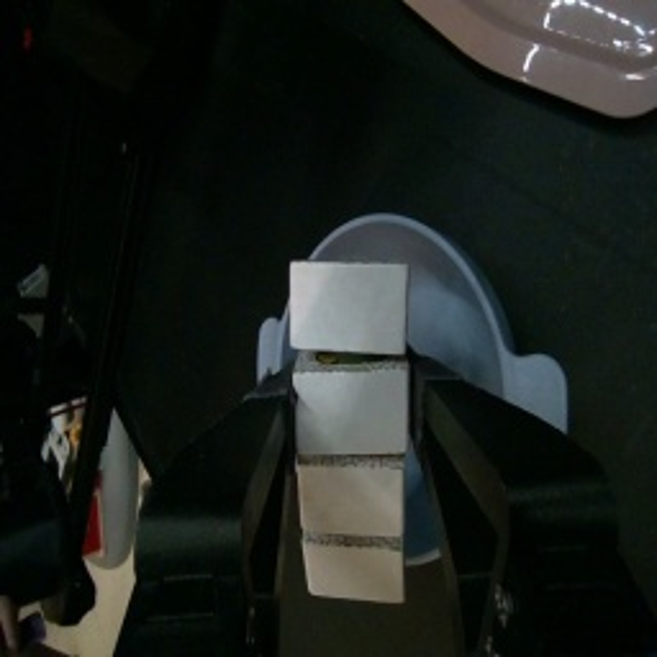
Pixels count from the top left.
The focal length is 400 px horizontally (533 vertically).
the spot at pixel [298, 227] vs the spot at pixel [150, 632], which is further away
The spot at pixel [298, 227] is the more distant one.
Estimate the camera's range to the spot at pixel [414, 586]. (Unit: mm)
222 mm, roughly.
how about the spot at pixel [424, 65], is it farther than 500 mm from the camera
no
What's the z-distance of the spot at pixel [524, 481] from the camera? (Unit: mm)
It's about 73 mm away.
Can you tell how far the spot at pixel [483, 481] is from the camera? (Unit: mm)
Maybe 81 mm.
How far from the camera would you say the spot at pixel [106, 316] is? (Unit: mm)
405 mm or so.
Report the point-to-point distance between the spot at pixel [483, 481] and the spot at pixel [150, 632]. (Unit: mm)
Roughly 64 mm in a straight line.
